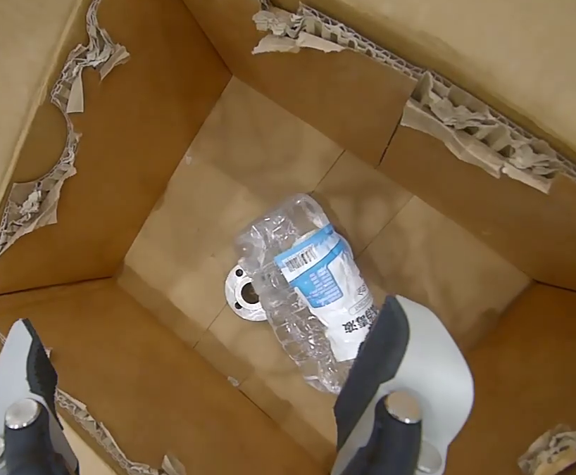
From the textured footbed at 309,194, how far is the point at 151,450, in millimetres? I'd need a view that shows the textured footbed, and this one doesn't.
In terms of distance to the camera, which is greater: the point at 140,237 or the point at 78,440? It would be the point at 140,237.
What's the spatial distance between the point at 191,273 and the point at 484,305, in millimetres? approx 242 mm
